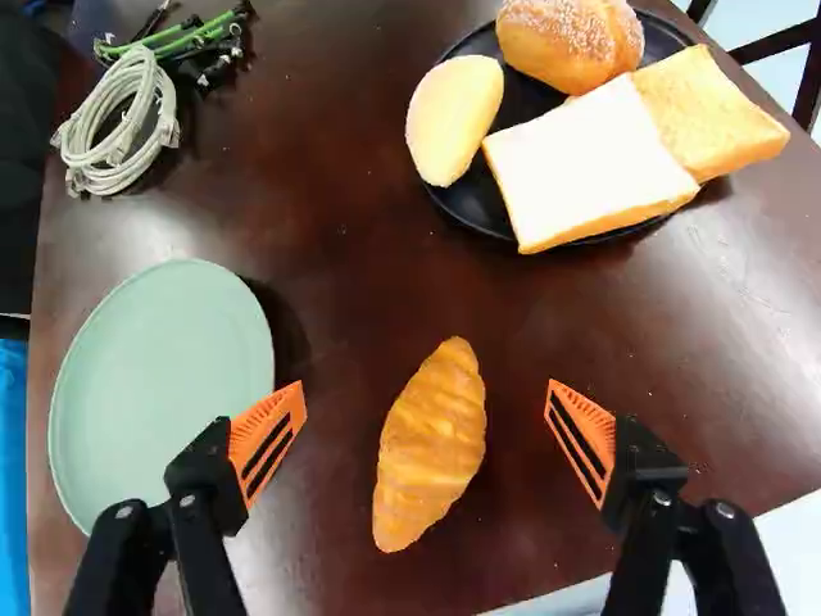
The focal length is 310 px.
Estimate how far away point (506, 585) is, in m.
0.20
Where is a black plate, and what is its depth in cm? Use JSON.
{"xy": [471, 199], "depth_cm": 26.0}
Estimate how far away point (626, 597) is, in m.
0.08
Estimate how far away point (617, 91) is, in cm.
21.6
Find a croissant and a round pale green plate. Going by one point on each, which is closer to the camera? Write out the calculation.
Croissant: at (431, 443), depth: about 18.3 cm
Round pale green plate: at (172, 353), depth: about 28.9 cm
Depths: 18.3 < 28.9
Closer: croissant
